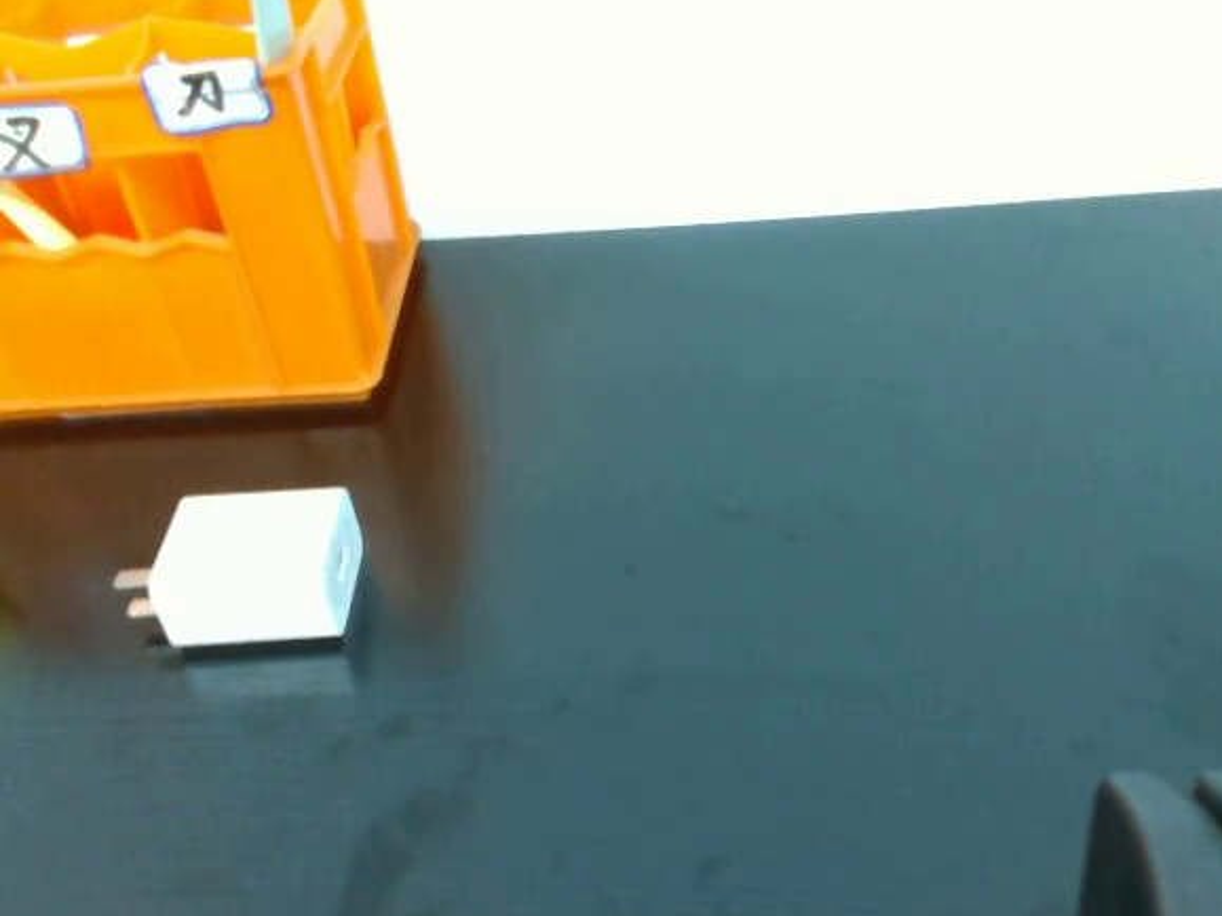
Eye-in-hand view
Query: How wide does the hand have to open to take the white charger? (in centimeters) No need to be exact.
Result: approx. 7 cm
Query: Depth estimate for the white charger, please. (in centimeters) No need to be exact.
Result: approx. 40 cm
